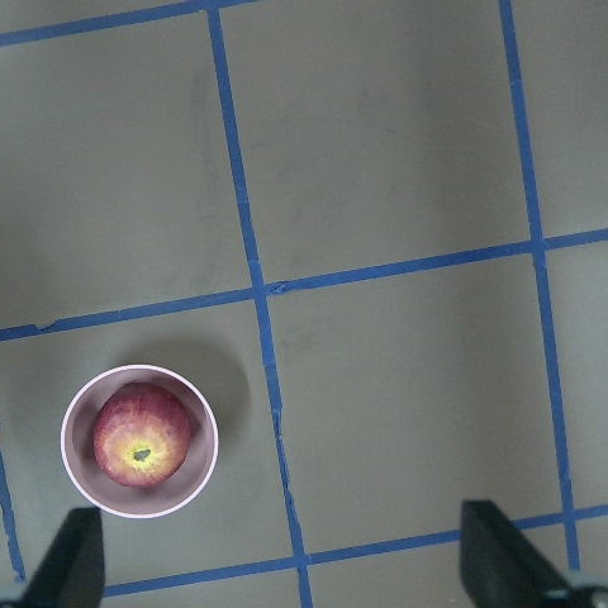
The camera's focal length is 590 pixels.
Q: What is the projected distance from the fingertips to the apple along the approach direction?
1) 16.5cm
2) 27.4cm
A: 2
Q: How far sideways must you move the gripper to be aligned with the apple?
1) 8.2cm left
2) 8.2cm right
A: 1
